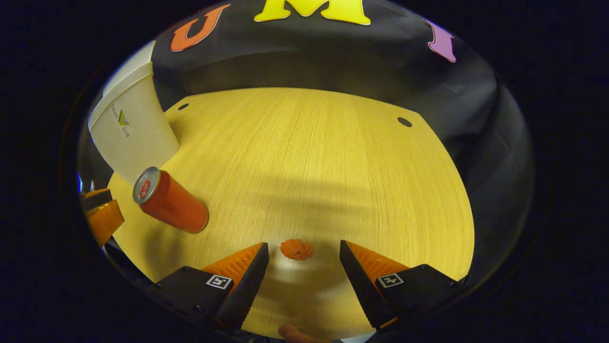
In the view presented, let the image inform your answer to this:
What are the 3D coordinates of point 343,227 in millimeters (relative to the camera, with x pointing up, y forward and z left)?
(-81, 194, -53)

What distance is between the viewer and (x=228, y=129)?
31.9cm

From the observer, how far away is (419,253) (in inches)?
6.34

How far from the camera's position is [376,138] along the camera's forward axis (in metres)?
0.33

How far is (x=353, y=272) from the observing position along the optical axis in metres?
0.10

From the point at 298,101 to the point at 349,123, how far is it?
0.19 metres

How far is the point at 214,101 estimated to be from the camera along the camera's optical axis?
429mm

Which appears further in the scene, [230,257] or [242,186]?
[242,186]

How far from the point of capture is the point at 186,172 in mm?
239

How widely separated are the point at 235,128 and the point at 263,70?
33.1 cm

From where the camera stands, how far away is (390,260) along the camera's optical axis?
90mm

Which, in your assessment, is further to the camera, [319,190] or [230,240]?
[319,190]

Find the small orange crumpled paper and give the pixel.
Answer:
(296, 249)

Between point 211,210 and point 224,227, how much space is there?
3.9cm

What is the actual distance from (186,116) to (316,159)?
0.51 metres

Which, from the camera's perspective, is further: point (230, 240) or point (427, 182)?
point (427, 182)

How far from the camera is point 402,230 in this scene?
0.623ft

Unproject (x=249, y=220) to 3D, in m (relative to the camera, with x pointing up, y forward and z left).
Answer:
(-0.071, 0.194, 0.077)
